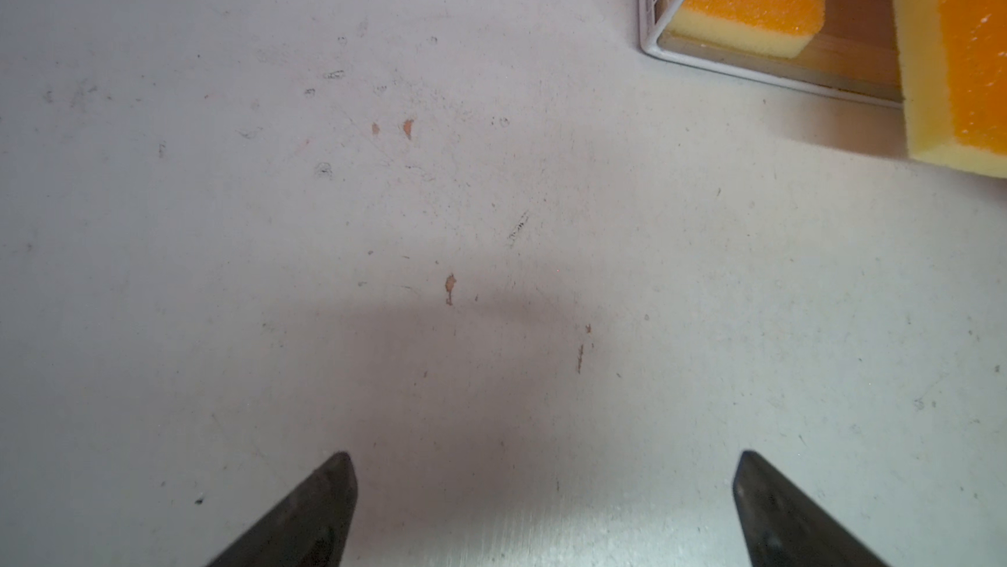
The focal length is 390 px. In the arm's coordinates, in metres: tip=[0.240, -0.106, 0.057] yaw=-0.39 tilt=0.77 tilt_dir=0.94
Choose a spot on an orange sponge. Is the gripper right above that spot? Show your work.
Orange sponge: at (992, 44)
Going straight down, the gripper lands at: (508, 444)
Offset right in the picture ≈ 0.173 m
Offset up in the picture ≈ 0.135 m
Picture right, in the arm's axes = (cos(yaw), sin(yaw)) = (cos(-0.39), sin(-0.39)) = (0.925, -0.380)
Picture up, in the arm's axes = (-sin(yaw), cos(yaw)) = (0.380, 0.925)
Move = offset right · picture right + offset up · picture up = 0.173 · (0.925, -0.380) + 0.135 · (0.380, 0.925) = (0.211, 0.059) m
Target = tip + move = (0.240, -0.106) + (0.211, 0.059) = (0.451, -0.047) m
Distance to move = √(0.211² + 0.059²) = 0.219 m
Lined up (within 0.02 m)? 0.219 ≥ 0.02, so no
